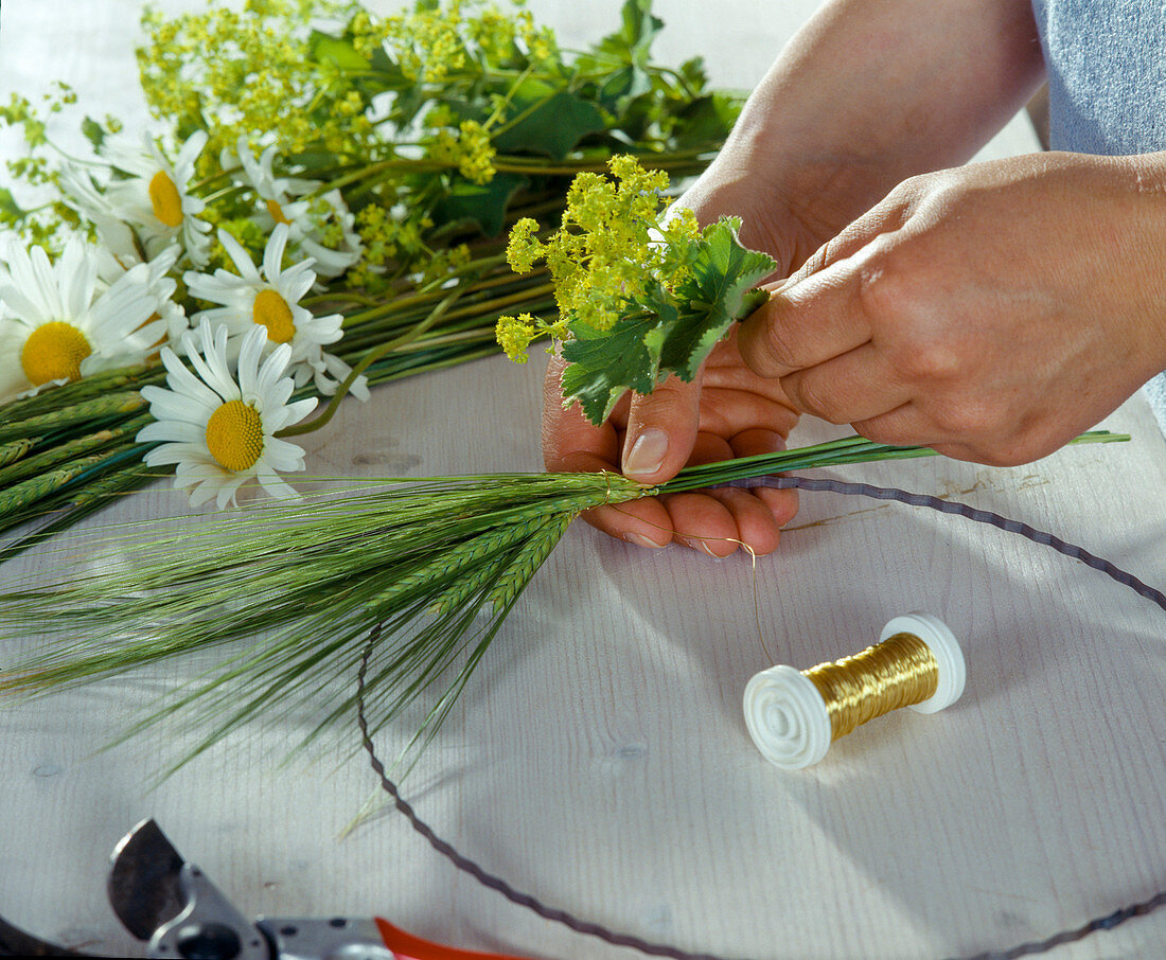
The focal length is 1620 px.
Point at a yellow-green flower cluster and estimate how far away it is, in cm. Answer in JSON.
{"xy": [608, 243], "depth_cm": 42.0}
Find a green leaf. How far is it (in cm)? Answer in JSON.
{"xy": [667, 325], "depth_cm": 42.7}
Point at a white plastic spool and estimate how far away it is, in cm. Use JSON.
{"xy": [805, 707], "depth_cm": 42.3}
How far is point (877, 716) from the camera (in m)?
0.440
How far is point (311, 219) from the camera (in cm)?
59.8
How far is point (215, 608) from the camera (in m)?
0.468
